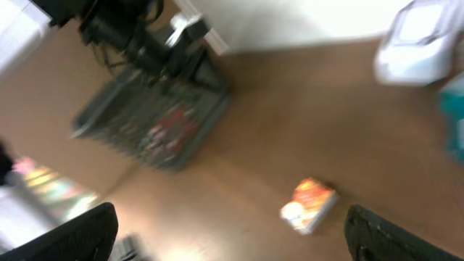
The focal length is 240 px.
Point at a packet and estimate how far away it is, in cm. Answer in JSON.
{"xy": [309, 205], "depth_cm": 36.2}
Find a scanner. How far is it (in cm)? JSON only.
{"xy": [420, 39], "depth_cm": 38.0}
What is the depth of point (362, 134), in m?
0.414
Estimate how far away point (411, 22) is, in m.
0.399
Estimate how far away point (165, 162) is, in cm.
68.5
